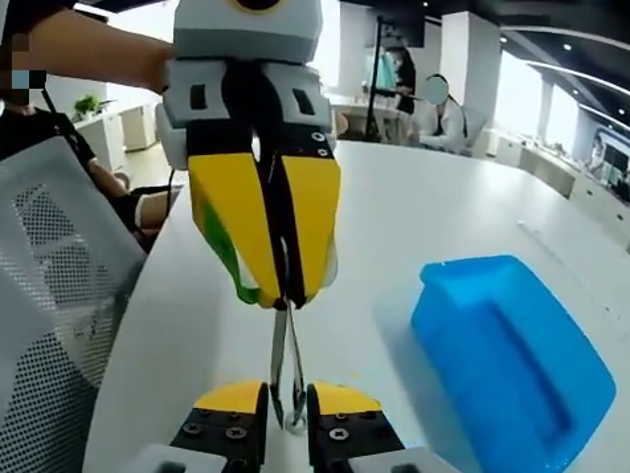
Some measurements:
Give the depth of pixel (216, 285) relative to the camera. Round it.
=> around 23 cm
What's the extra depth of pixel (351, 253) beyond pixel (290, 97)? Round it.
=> around 17 cm
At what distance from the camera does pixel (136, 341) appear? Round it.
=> around 17 cm
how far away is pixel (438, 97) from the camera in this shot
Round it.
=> around 185 cm
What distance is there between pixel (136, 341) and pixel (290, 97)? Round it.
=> around 19 cm
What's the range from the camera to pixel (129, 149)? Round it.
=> around 321 cm
